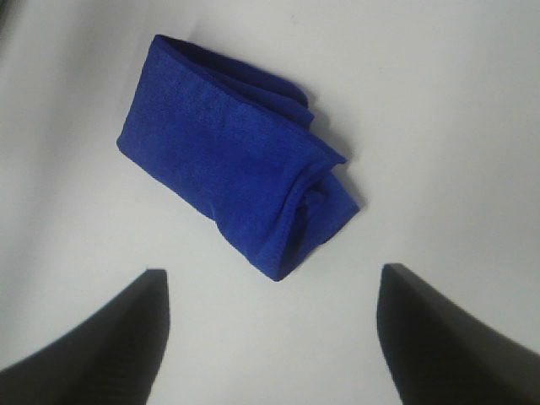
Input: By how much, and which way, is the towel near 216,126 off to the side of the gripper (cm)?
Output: Left by 3.4 centimeters.
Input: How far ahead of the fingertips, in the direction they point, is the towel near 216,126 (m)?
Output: About 0.189 meters.
